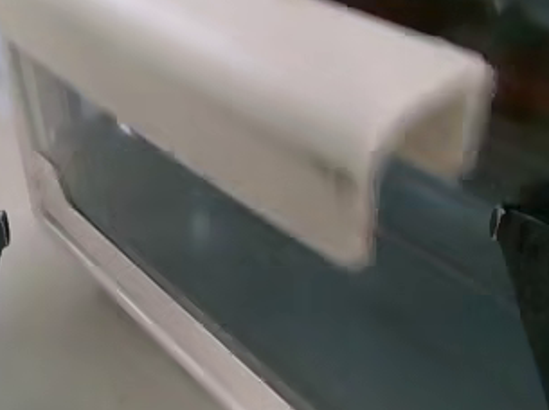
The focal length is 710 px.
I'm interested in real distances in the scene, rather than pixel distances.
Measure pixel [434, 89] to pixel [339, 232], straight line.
2.2 cm.
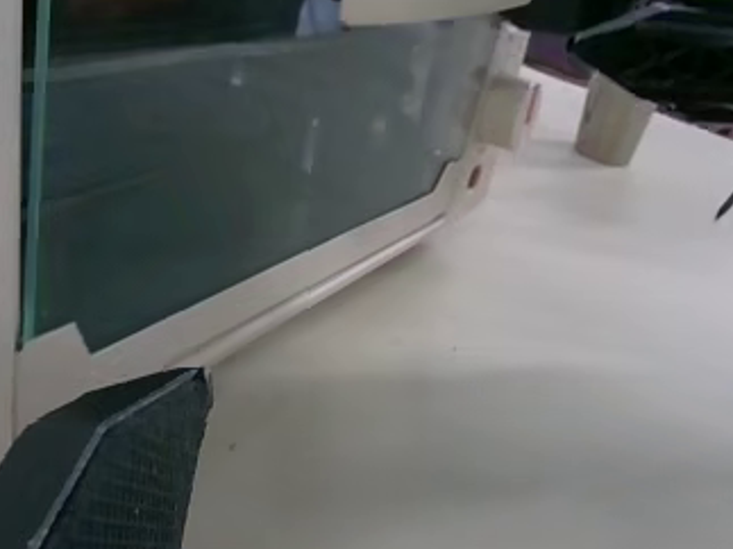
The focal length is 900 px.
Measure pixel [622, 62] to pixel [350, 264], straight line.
14.2 cm.
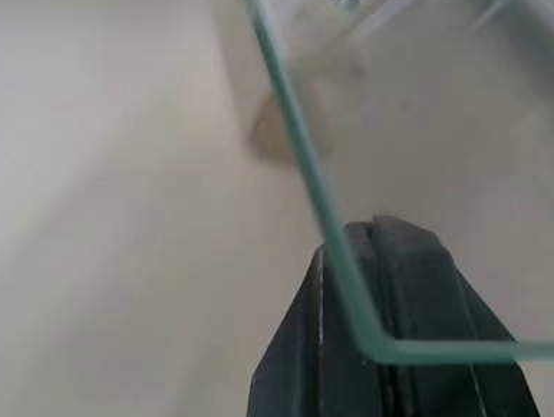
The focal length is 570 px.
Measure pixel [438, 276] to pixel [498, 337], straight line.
1.0 cm.
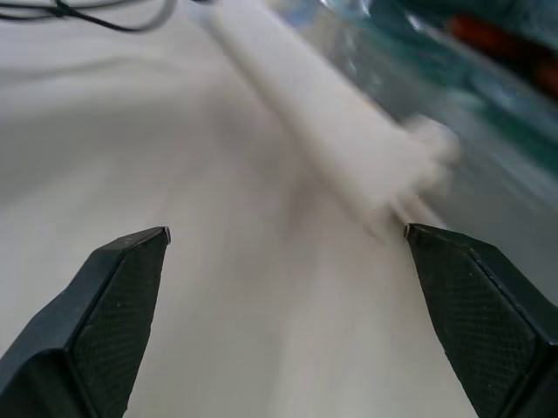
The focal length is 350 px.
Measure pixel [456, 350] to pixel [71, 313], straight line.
7.9 cm.
